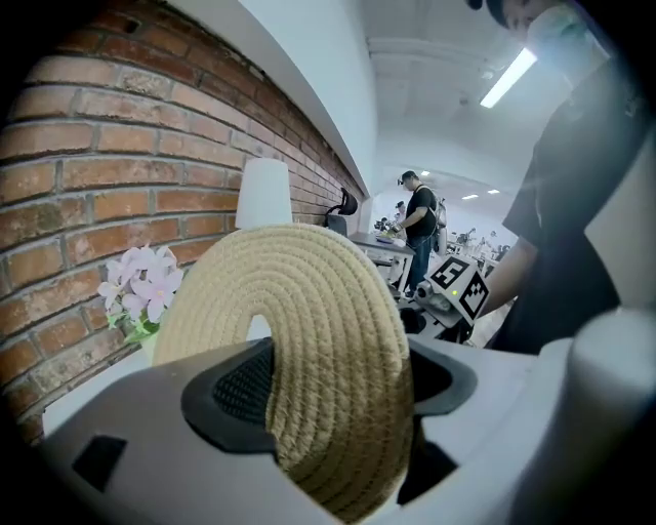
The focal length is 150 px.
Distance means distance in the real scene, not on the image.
[request] Let me check the distance from the spot at x=243, y=264 to the spot at x=362, y=127.
[reply] It's about 154.6 cm.
[request] I want to know how far the spot at x=392, y=319 is from the camera.
[reply] Roughly 6.7 cm.
[request] What's the camera's distance to the spot at x=226, y=295?
[reply] Maybe 8.6 cm.
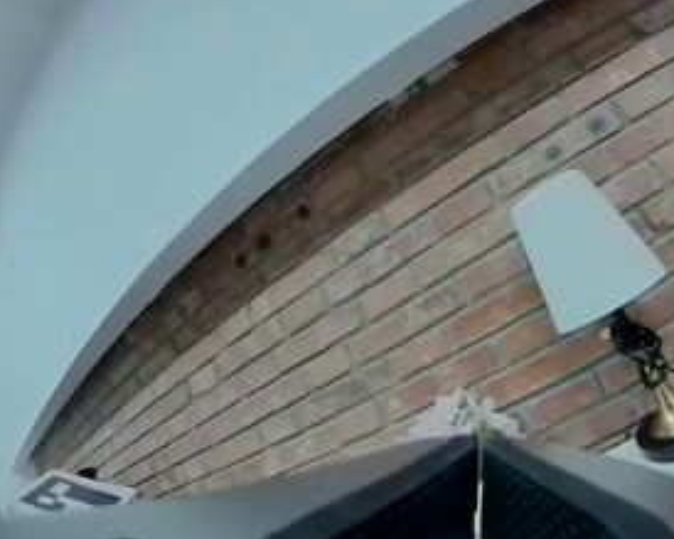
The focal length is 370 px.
[request] Let me check the distance from the spot at x=485, y=281 to the spot at x=463, y=111.
[reply] It's about 29.9 cm.
[request] I want to know how far the spot at x=463, y=111 is from the camera.
[reply] Roughly 58.6 cm.
[request] What's the camera's distance to the spot at x=175, y=30?
[reply] Maybe 84.0 cm.
